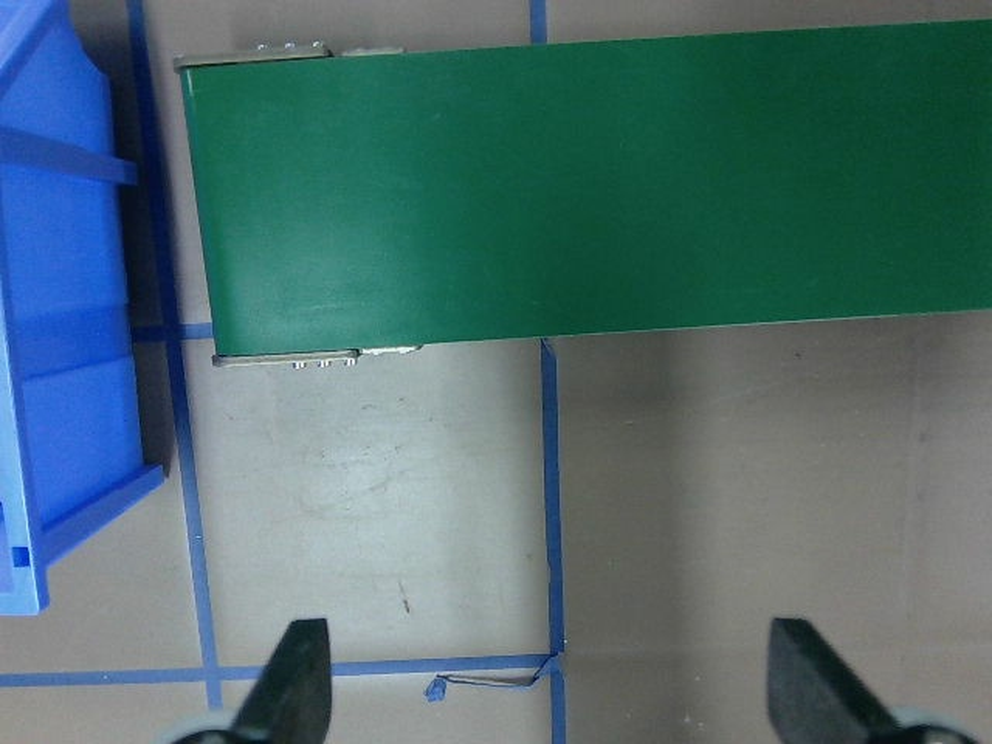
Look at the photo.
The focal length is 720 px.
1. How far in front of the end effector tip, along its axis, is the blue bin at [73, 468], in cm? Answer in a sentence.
Depth-wise, along the approach, the blue bin at [73, 468] lies in front of the fingers by 22.5 centimetres.
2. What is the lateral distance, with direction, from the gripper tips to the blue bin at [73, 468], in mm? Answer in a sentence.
The arm's lateral step to align the jaws with the blue bin at [73, 468] is 245 millimetres to the left.
